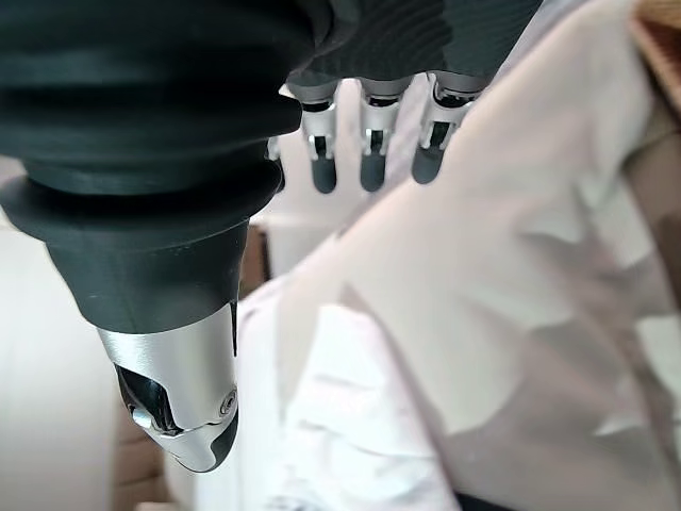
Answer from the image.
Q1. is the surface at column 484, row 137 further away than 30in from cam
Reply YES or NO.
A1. NO

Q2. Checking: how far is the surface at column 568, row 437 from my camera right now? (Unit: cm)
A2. 31.2cm

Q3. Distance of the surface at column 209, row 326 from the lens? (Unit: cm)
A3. 9.1cm

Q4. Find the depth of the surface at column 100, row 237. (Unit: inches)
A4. 2.4in

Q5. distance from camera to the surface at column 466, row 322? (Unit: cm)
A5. 35.1cm

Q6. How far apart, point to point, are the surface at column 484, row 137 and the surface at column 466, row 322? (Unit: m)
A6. 0.219m

